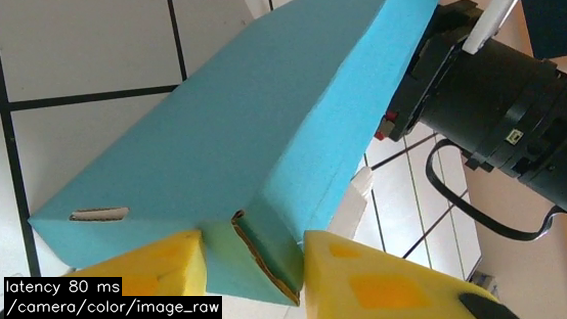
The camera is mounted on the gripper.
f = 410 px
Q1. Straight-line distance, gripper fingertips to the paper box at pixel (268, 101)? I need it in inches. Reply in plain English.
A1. Straight-line range from the fingertips to the paper box at pixel (268, 101): 2.0 inches.

